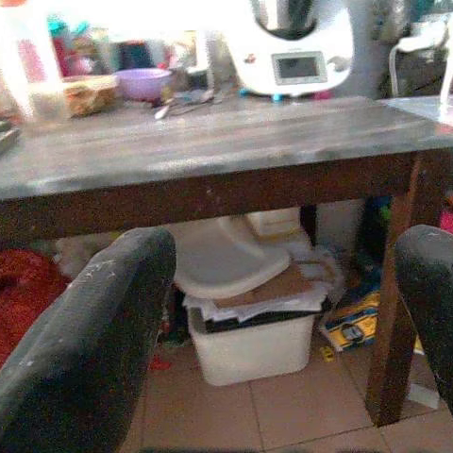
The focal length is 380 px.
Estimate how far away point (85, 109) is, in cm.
77.9
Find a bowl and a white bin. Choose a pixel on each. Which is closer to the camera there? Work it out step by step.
Bowl: pixel (142, 84), depth ≈ 85.5 cm
White bin: pixel (243, 354), depth ≈ 95.4 cm
Compare the depths: 85.5 < 95.4
Closer: bowl
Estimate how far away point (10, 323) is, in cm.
62.6
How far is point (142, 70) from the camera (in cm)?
93.3
